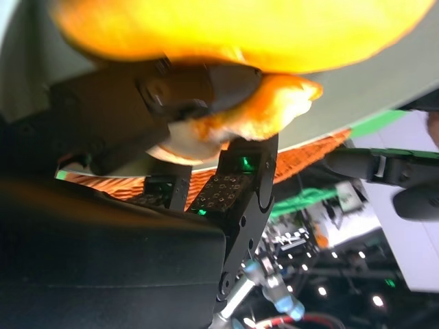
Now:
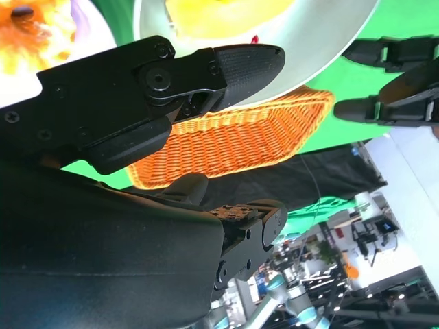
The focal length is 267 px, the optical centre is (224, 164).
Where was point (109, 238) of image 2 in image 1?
on the gripper
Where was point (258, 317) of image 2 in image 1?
[236, 296]
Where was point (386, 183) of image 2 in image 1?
hidden
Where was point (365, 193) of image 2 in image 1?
[347, 183]
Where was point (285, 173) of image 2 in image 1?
hidden
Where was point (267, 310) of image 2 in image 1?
[243, 290]
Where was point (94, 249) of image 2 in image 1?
on the gripper
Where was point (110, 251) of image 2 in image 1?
on the gripper
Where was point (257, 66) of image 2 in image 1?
moved
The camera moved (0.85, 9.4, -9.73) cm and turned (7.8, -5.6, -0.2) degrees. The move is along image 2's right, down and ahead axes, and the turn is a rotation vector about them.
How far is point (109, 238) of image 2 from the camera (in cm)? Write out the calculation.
Same point in image 1: it moves with the camera, so can't triangulate
Depth by eye ≈ 5.7 cm
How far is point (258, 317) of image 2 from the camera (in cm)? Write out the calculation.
Same point in image 1: (236, 296)
Lens distortion: small
With the camera's turn undone = (236, 296) rotated by (-7.8, 5.6, 0.2) degrees = (264, 347)
Parallax in y = 347 - 317 = 30 px
Pixels from centre = 347 - 164 = 183 px
Depth = (focal length × move down - pixels from centre × move ahead) / parallax = (267 × 9.4 - 183 × (-9.73)) / 30 = (2509.8 - (-1780.59)) / 30 = 4290.39 / 30 = 143.0 cm
